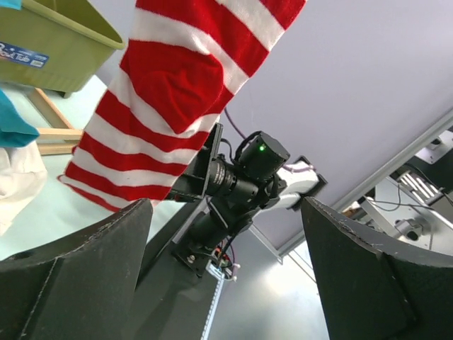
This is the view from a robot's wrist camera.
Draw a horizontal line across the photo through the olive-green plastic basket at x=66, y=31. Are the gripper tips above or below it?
below

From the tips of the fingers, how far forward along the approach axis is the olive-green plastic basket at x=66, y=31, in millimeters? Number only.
365

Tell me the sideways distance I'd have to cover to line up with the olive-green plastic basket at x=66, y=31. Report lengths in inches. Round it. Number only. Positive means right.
-10

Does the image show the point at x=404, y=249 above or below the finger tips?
below

